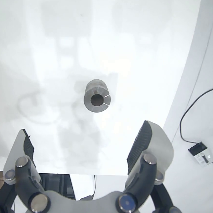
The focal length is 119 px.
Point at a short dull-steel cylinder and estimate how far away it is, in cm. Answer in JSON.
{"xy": [97, 99], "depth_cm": 16.8}
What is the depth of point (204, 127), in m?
0.898
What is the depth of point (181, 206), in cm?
153.2
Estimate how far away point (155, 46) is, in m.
0.176
